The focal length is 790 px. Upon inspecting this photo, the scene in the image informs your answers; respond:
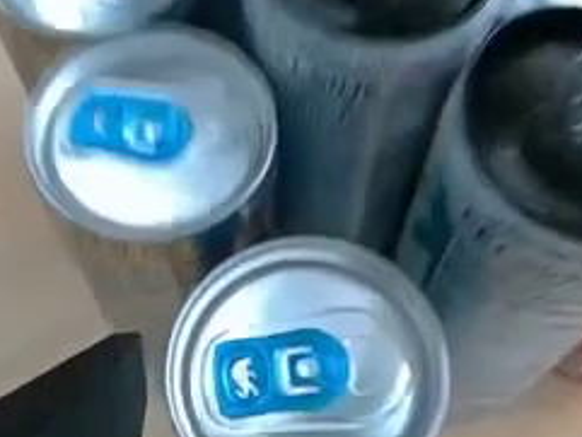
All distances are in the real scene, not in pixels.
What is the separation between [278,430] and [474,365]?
0.076 meters

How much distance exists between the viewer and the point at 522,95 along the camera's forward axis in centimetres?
15.1

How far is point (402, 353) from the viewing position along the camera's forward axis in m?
0.148

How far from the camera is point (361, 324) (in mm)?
150

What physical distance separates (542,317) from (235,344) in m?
0.066

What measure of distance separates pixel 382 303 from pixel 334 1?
0.061 m

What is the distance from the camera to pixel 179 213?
0.161m

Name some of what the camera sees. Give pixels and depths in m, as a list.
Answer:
- can (295, 377): 0.143 m

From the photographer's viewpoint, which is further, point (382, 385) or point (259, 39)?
point (259, 39)

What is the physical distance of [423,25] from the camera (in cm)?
15.6

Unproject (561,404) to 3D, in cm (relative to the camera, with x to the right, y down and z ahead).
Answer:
(9.8, 6.7, 27.7)

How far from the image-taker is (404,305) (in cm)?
15.2

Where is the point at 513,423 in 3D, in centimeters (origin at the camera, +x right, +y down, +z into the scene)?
(8.0, 7.3, 27.4)

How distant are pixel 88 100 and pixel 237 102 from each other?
0.104 ft

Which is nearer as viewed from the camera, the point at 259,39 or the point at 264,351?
the point at 264,351

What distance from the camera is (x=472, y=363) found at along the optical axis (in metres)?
0.197

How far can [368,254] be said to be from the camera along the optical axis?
0.512 feet
